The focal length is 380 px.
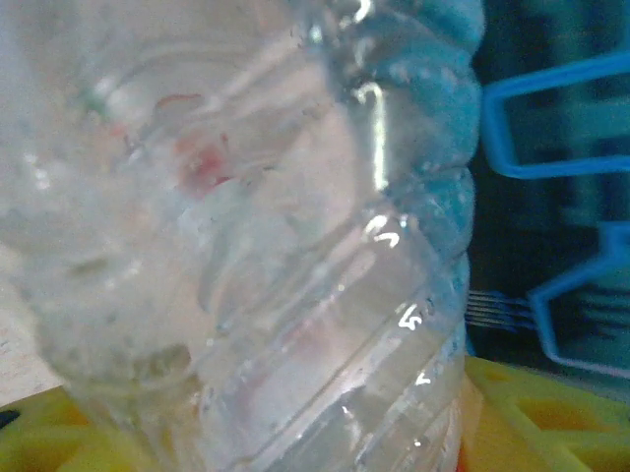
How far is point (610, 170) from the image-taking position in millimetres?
418

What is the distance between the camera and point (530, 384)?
7.3 cm

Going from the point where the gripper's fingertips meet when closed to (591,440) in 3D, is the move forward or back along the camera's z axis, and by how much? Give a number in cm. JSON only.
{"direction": "back", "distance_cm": 3.7}

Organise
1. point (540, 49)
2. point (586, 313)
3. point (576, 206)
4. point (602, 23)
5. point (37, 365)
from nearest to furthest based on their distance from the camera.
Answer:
point (37, 365), point (602, 23), point (540, 49), point (576, 206), point (586, 313)

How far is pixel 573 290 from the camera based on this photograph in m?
0.58

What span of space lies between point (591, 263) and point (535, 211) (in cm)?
11.8

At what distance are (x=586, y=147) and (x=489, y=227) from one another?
0.17 meters

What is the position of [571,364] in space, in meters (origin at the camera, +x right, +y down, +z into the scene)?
(0.490, 0.247, 0.724)

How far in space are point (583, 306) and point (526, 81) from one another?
1.313 feet

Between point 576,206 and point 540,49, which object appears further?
point 576,206

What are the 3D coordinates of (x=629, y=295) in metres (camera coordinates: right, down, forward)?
(0.448, 0.086, 0.540)

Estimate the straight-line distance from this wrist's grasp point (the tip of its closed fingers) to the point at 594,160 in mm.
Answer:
461

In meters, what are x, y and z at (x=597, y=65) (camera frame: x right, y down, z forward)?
(0.261, -0.157, 0.350)

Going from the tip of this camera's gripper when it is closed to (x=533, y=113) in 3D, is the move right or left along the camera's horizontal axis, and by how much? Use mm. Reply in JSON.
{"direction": "right", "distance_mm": 233}

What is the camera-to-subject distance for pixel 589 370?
0.71 meters

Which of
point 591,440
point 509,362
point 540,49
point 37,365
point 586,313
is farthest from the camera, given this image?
point 509,362

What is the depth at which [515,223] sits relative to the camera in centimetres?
53.2

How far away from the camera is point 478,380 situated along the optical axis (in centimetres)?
7.5

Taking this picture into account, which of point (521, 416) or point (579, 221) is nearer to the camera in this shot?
point (521, 416)

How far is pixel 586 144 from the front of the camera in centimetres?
40.8

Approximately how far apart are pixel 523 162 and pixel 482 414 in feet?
1.51

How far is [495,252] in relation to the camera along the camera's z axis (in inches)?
23.31

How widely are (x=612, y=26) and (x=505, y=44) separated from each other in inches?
3.24

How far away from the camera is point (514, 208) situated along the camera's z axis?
1.686 ft

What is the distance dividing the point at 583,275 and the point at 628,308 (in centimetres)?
8.7

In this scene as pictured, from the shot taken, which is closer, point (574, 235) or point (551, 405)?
point (551, 405)

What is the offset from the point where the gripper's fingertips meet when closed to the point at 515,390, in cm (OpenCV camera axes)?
(3.6, -0.5, -2.3)
